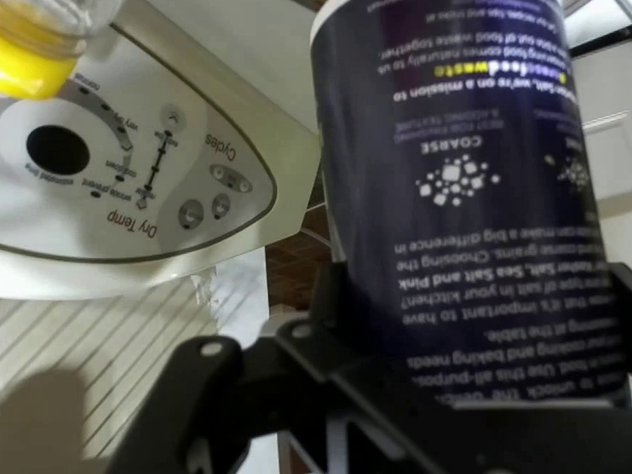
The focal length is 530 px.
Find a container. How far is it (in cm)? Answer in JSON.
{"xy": [465, 143], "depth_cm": 12.6}
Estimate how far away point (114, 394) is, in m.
0.622
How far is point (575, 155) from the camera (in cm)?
13.6
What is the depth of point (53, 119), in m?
0.284
